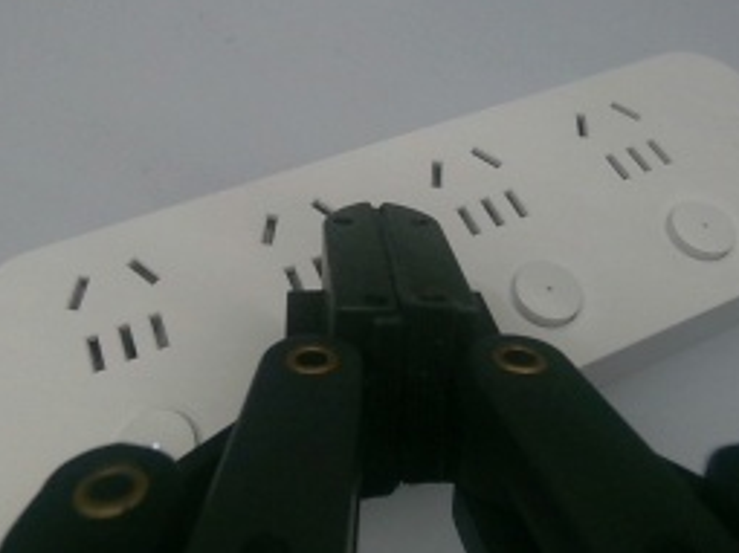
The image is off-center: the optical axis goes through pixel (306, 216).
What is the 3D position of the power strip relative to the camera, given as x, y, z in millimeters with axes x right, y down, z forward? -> -27, 18, 128
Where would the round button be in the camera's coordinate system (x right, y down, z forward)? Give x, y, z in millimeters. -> 50, 16, 131
